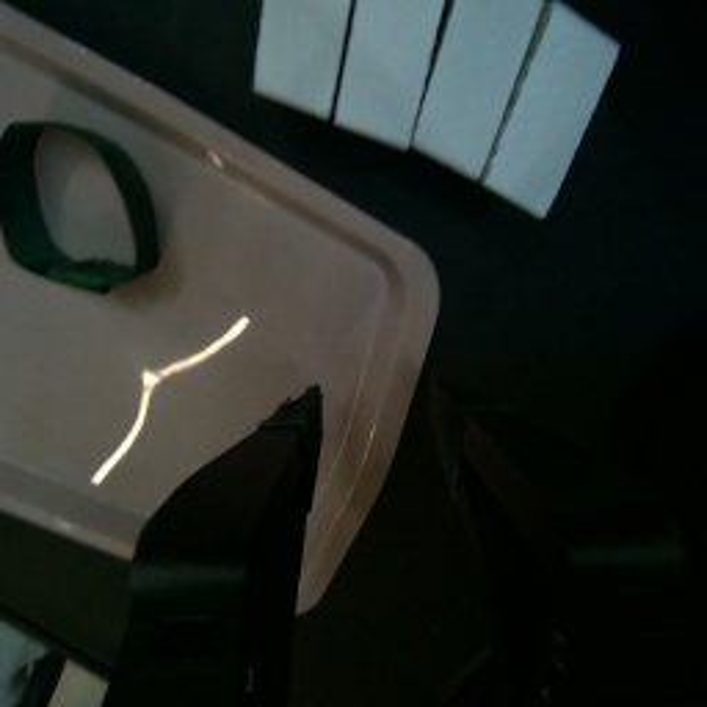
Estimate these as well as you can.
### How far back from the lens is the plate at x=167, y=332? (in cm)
17.9 cm

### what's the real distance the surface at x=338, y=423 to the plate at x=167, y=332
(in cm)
7.7 cm

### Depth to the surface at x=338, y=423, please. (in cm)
18.9 cm

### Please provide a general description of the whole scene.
The photo is dimly lit and shows a pale tray with rounded corners on a dark surface, with a dark green loop lying in the tray. A row of light-coloured rectangular blocks is near the top, and two dark gripper fingers extend from the bottom. A bright, bent line is also visible across the tray.

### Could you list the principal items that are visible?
The visible items are a tray, a dark green loop, a row of light rectangular blocks, and two dark gripper fingers.

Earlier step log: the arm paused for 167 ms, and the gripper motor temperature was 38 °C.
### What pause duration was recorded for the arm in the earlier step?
The recorded pause duration was 167 ms.

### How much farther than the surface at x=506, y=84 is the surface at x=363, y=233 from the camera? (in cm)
3.9 cm

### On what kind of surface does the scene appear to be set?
The scene is set on a dark, nearly black surface.

